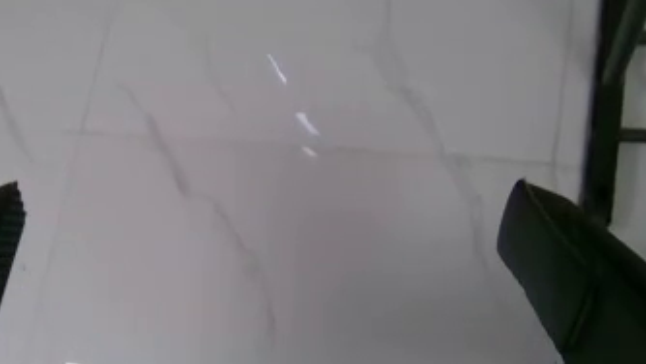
distance camera the surface at (227, 126)
Answer: 1073 mm
Give me the range from the camera to the surface at (33, 159).
Answer: 1131 mm
For the log: distance between the surface at (227, 126) and the surface at (33, 159)?
Answer: 391 mm
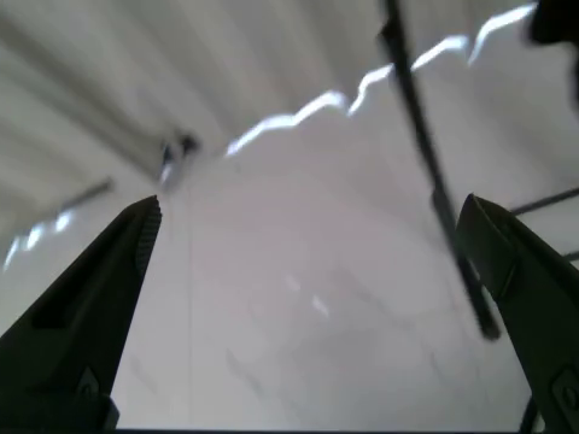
distance camera the surface at (265, 18)
Answer: 1126 mm
Give me the range from the camera to the surface at (422, 380).
Answer: 932 mm
For the log: distance between the surface at (215, 18) and the surface at (422, 380)?
Answer: 1108 mm
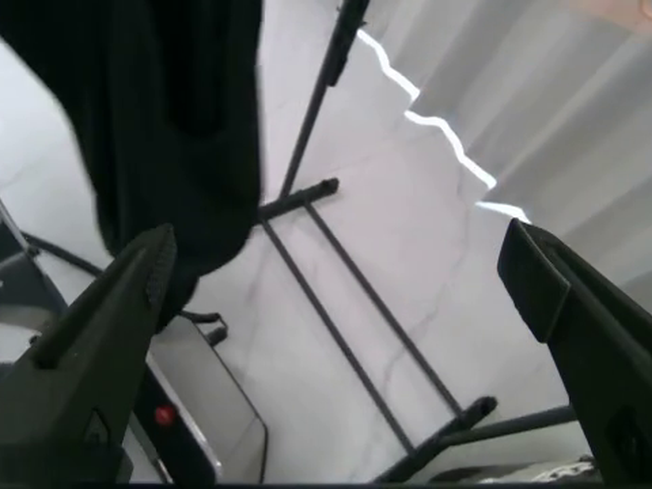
distance camera the surface at (371, 189)
Answer: 1374 mm
Give me the range from the camera to the surface at (605, 118).
Answer: 1156 mm
For the log: distance between the surface at (625, 218) and the surface at (451, 393)?
Answer: 665 mm
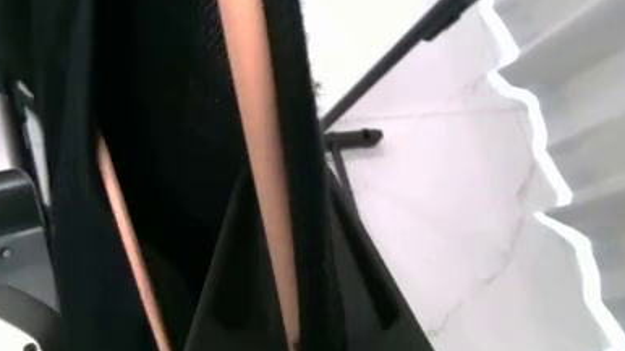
distance camera the surface at (535, 186)
Answer: 1480 mm
Give me the range from the camera to the surface at (49, 304).
Answer: 293 mm
For the log: distance between the surface at (465, 224) and the surface at (0, 266)?
Answer: 1198 mm
